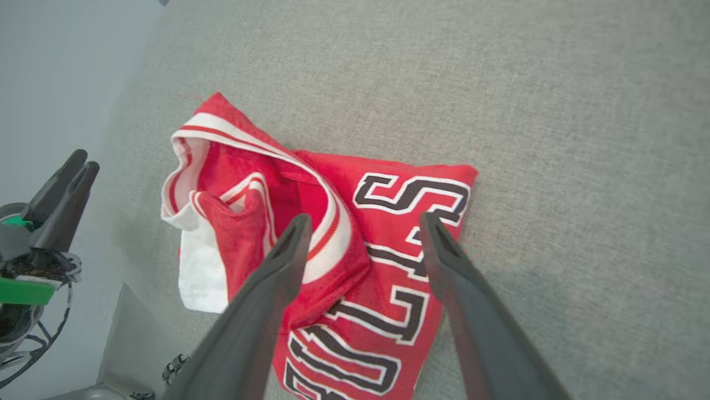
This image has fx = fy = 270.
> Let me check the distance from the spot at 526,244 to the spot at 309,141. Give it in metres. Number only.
0.165
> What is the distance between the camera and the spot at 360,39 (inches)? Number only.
8.8
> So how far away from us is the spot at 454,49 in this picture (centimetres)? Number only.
18.4
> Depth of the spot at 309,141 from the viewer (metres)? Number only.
0.221
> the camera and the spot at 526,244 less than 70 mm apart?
No.
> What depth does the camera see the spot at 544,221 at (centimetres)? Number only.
14.0
